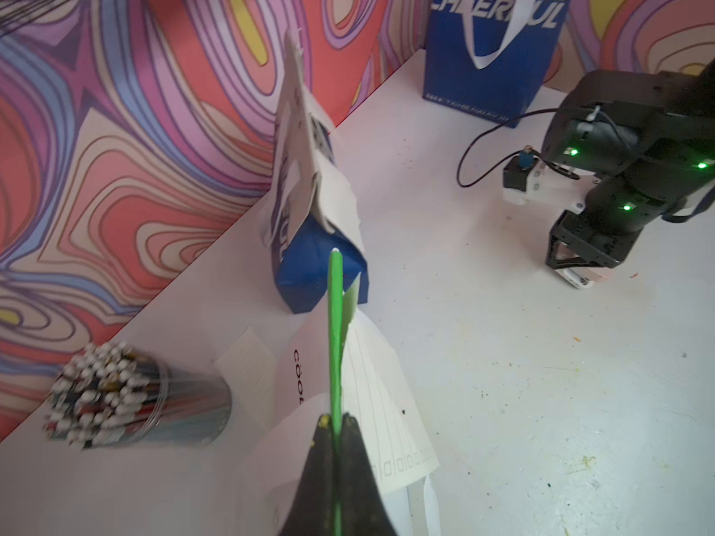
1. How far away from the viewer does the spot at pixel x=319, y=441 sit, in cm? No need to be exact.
8 cm.
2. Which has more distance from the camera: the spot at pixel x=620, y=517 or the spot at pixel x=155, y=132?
The spot at pixel x=155, y=132.
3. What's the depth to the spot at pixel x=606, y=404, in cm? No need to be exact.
38 cm.
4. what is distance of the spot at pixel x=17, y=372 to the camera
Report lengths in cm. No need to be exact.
38 cm.
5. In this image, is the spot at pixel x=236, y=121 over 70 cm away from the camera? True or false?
False.
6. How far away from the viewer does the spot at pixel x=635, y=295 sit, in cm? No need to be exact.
43 cm.
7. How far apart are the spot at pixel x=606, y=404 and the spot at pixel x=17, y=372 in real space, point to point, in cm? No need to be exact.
76 cm.
